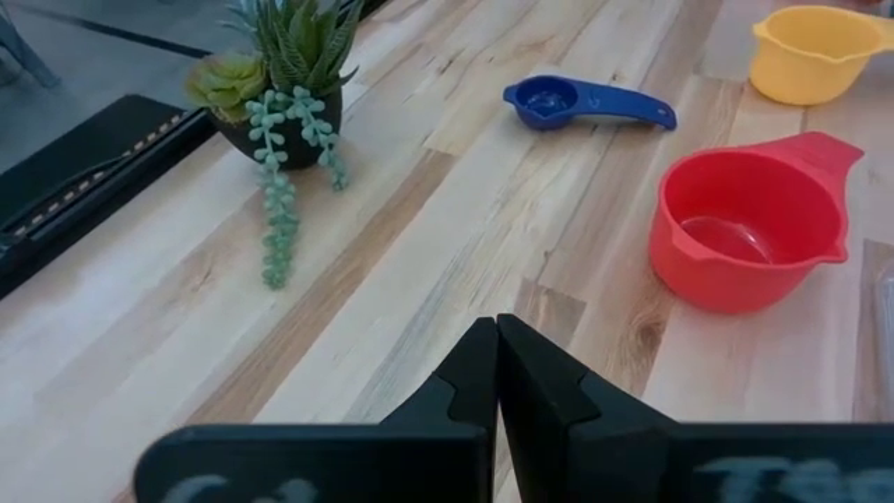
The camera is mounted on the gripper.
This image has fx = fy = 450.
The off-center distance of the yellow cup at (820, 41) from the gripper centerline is 27.8 cm right.
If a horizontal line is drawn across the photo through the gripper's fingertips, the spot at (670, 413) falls below it.
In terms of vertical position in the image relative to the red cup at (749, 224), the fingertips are further down.
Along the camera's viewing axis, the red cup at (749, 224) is 27.2 cm out.
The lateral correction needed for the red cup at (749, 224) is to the right.
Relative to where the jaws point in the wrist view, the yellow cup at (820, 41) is 9.4 cm up.
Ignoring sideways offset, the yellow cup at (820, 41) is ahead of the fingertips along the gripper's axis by 29.2 cm.
